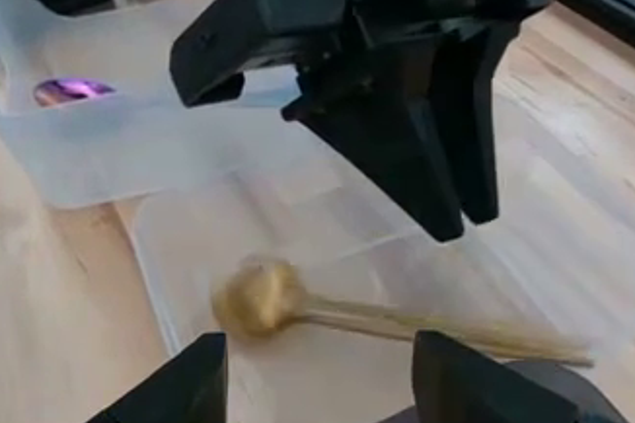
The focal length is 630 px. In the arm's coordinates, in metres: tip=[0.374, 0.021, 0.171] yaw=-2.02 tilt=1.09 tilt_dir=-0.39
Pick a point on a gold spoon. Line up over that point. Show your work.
Gold spoon: at (304, 305)
Where the gripper would land: below the image
Error right in the image: about -0.010 m
Error up in the image: about 0.140 m
Image right, in the arm's axes = (cos(yaw), sin(yaw)) = (cos(-2.02), sin(-2.02)) = (-0.434, -0.901)
Image up, in the arm's axes = (-sin(yaw), cos(yaw)) = (0.901, -0.434)
Move = error right * image right + error up * image up = -0.010 * (-0.434, -0.901) + 0.140 * (0.901, -0.434) = (0.130, -0.052) m
Goal = tip + move = (0.374, 0.021) + (0.130, -0.052) = (0.504, -0.031) m
Length of the move = sqrt(0.130^2 + (-0.052)^2) = 0.140 m
Lined up before moving (within 0.02 m)? 0.140 >= 0.02, so no
